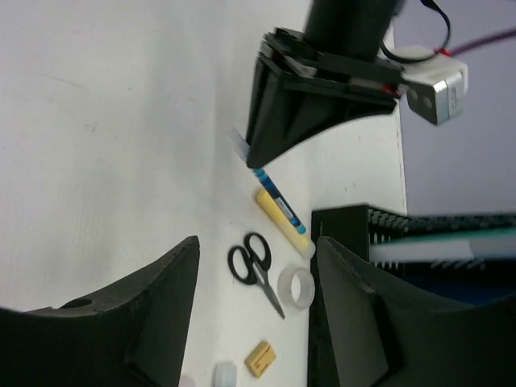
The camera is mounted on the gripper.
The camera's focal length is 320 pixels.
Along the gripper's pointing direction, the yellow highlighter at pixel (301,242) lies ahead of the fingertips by 148 mm.
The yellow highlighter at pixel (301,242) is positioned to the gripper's right.
